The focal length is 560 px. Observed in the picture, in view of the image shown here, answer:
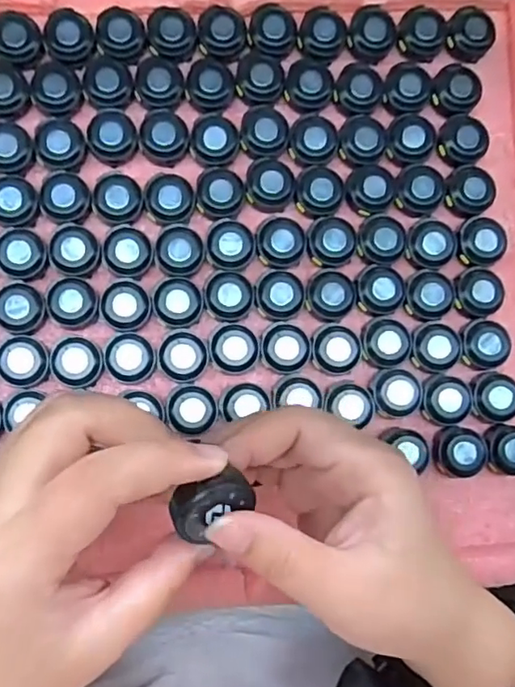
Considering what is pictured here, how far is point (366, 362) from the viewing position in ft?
1.119

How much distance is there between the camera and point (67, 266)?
0.325 metres

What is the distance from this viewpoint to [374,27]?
1.197 ft

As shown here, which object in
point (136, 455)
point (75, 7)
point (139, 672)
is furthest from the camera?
point (75, 7)

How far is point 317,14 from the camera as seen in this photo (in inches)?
14.22

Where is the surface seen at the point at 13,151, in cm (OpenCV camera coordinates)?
(-14.3, -11.1, 33.0)

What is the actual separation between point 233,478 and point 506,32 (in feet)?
1.171

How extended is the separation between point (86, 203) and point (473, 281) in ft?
0.770

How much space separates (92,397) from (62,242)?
17.0cm

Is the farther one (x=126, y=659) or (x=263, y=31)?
(x=263, y=31)

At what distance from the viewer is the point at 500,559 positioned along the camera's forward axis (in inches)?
13.07

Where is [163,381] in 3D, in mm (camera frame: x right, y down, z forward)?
(-56, 23, 333)

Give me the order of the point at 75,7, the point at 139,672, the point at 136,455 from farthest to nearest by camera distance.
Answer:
the point at 75,7 > the point at 139,672 > the point at 136,455

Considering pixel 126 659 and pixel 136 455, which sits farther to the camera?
pixel 126 659

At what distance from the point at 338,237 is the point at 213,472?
0.205 metres

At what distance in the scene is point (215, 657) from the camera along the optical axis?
0.325m

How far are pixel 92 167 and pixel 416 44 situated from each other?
21.6 cm

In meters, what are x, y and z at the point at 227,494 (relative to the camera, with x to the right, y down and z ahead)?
(-0.010, 0.052, 0.188)

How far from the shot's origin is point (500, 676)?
231 mm

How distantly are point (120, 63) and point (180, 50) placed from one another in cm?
3.8

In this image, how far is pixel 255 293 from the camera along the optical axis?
0.336 m

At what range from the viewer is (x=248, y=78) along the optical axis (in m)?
0.353

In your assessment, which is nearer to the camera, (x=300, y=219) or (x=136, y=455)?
(x=136, y=455)
